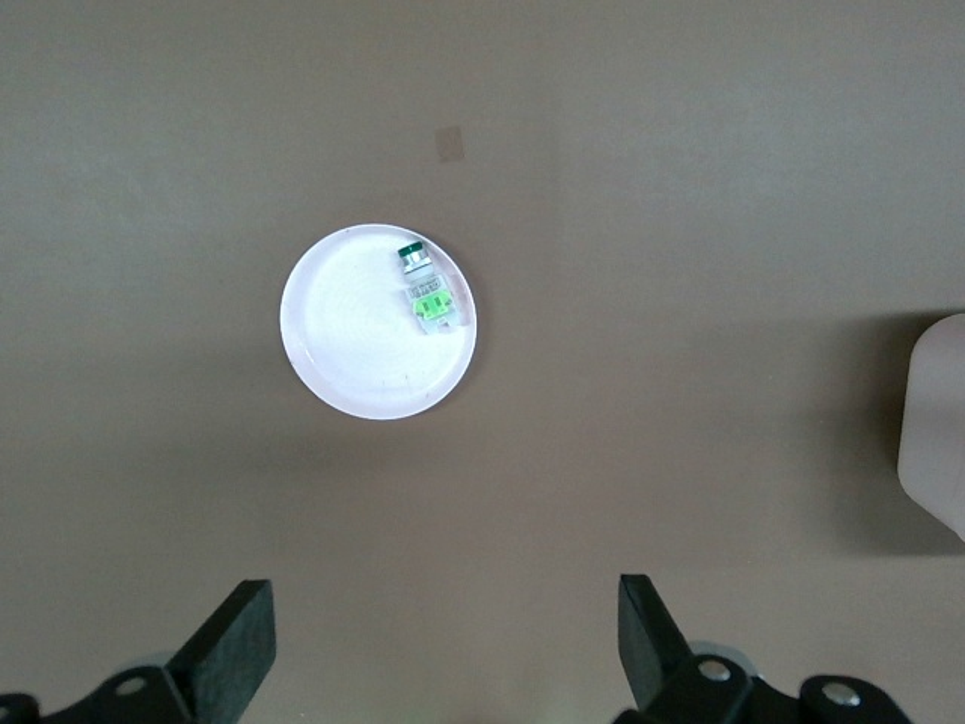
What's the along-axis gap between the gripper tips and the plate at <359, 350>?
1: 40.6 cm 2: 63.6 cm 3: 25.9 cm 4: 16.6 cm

1

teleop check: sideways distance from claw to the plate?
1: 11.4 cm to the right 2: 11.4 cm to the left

2

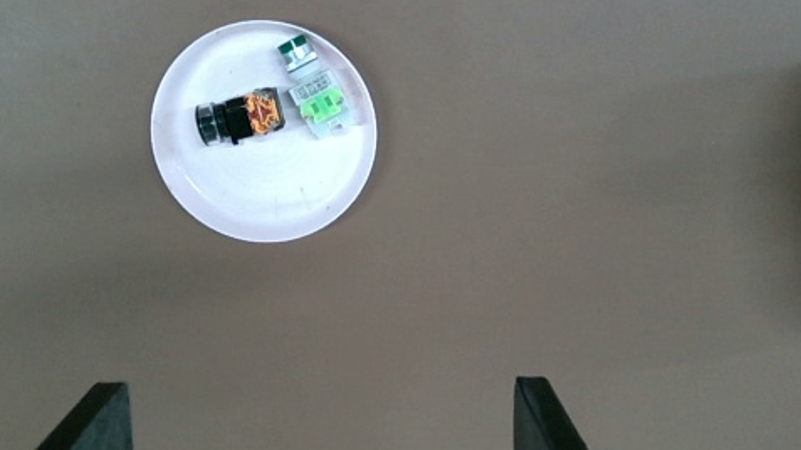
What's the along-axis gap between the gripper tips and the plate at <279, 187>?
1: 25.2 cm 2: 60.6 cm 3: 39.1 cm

3

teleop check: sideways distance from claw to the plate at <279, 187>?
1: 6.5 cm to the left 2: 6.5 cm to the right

1

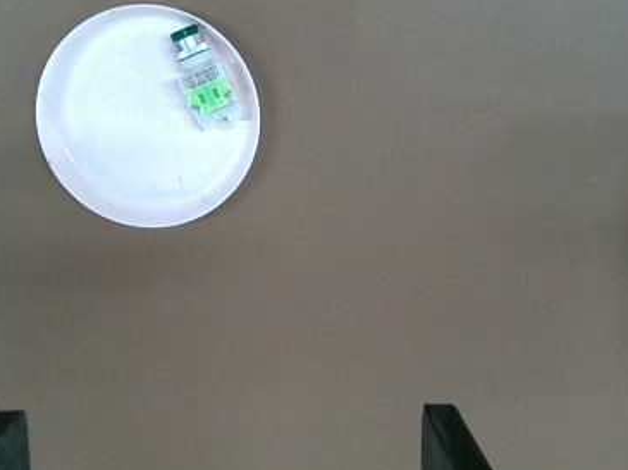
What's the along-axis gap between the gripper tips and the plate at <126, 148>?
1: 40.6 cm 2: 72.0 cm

1

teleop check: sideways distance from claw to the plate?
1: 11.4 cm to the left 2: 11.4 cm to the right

1

